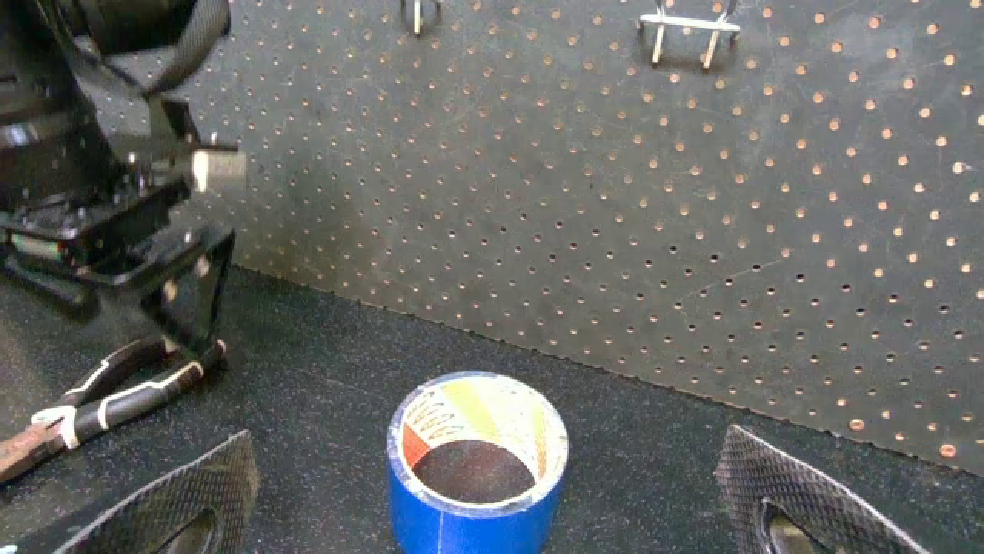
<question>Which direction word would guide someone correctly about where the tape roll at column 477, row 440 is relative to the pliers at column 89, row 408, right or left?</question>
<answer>Right</answer>
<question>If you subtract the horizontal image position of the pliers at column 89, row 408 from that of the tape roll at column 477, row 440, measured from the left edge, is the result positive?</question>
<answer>Yes</answer>
